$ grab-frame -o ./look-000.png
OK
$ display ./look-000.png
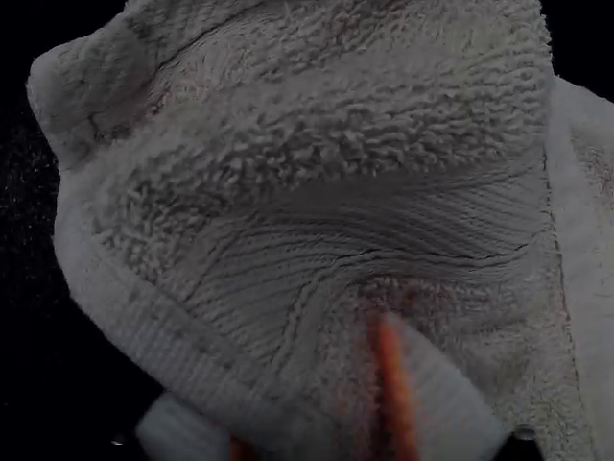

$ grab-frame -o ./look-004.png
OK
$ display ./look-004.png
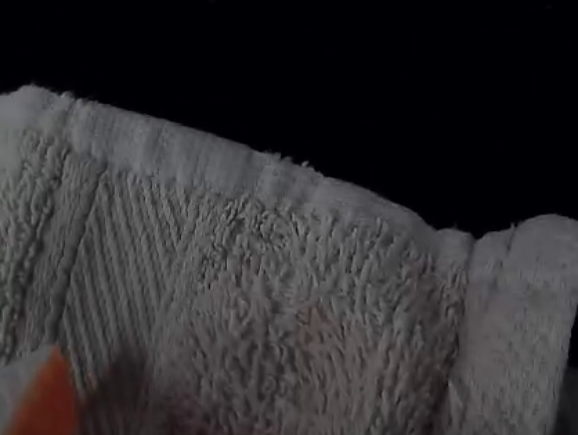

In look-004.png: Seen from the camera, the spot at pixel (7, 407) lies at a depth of 10 centimetres.
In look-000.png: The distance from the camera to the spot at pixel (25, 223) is 10 centimetres.
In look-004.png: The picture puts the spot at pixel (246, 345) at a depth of 13 centimetres.
